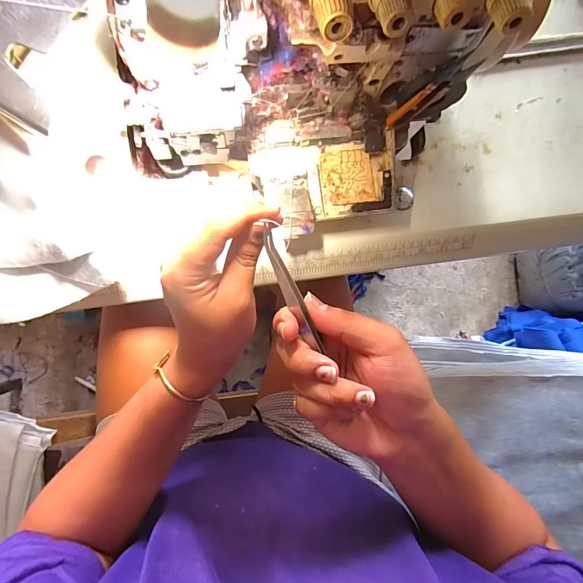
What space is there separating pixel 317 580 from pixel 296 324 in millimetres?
184

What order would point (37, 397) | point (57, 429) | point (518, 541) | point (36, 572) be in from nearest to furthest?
1. point (36, 572)
2. point (518, 541)
3. point (57, 429)
4. point (37, 397)

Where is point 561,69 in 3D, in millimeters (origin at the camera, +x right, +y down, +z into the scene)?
(305, -251, 408)

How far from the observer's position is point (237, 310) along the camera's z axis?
0.239 meters

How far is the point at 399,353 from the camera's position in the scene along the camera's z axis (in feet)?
0.748

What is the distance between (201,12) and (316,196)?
22.7cm

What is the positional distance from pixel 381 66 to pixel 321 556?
382mm

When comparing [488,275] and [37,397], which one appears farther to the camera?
[488,275]

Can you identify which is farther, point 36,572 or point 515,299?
point 515,299

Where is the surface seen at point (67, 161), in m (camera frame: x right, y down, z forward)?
(-0.210, -0.122, 0.338)

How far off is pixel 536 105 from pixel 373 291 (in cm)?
75.8

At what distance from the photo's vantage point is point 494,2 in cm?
20.7

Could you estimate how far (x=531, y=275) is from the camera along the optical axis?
44.22 inches

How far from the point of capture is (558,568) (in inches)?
10.99

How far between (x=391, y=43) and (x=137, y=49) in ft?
0.616

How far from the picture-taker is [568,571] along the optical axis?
28.1 centimetres

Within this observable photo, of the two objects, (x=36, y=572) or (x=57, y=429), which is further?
(x=57, y=429)

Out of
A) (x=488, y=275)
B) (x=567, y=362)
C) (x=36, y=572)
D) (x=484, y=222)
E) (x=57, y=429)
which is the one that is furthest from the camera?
(x=488, y=275)

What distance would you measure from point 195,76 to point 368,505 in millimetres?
373

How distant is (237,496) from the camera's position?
13.51 inches

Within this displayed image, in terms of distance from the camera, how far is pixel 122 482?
278mm

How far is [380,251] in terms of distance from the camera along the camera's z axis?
0.390 m

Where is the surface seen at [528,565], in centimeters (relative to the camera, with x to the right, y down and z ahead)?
(18.6, 21.5, 28.2)
